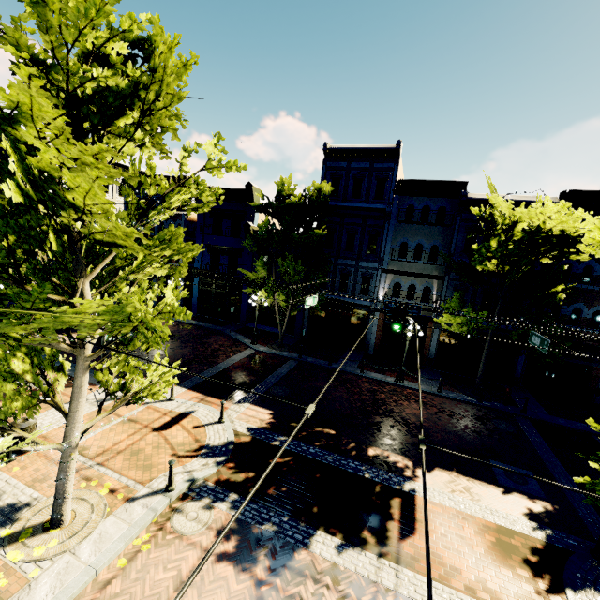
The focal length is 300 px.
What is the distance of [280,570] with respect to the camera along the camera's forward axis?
21.8 ft

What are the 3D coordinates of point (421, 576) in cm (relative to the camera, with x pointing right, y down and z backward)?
(278, 632, -687)

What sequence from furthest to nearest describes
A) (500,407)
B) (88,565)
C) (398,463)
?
(500,407) → (398,463) → (88,565)

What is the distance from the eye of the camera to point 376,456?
35.7ft

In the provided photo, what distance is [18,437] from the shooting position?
342 inches

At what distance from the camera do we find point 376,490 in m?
9.23

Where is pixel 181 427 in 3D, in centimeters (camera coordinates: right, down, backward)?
(-439, 474, -1111)

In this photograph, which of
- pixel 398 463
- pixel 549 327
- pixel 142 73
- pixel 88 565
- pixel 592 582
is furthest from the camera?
pixel 549 327

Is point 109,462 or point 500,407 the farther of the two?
point 500,407

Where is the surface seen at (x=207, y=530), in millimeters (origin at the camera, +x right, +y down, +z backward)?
(-2269, 5655, -7371)

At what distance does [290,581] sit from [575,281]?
21.0 metres

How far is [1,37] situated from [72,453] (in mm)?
7252

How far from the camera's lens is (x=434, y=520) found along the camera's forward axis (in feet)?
27.6

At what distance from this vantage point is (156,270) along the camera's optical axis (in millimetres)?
5992

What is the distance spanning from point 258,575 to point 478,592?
4.90 metres

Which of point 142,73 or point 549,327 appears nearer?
point 142,73

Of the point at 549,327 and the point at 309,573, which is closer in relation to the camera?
the point at 309,573

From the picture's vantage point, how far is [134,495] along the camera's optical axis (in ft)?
26.0

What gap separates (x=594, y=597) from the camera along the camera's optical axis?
6812 mm

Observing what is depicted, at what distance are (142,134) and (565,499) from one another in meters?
15.3

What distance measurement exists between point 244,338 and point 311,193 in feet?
36.3

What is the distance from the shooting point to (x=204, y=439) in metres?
10.6

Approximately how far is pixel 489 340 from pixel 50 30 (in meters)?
19.2
